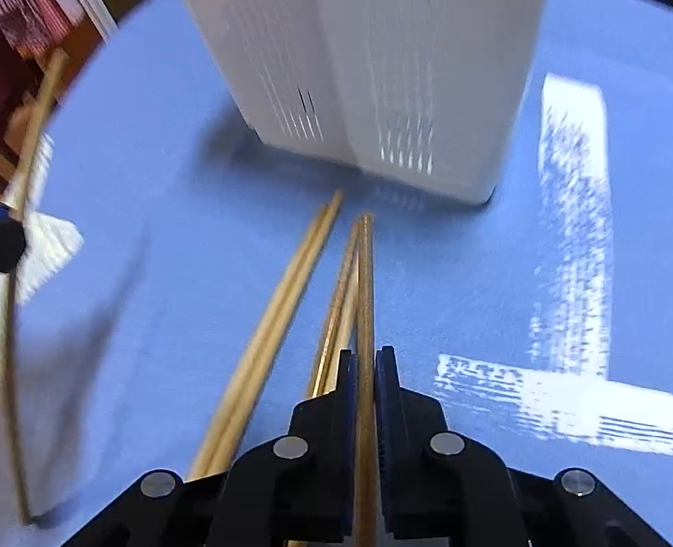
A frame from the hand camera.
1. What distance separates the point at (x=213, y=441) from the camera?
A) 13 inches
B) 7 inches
B
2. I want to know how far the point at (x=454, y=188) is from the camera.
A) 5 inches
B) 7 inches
B
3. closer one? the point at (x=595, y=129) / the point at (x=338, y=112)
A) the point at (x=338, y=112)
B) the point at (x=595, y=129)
A
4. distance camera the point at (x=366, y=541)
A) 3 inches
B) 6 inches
B
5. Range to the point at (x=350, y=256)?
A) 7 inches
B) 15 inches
A
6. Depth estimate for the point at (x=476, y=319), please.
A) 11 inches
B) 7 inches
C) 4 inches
B
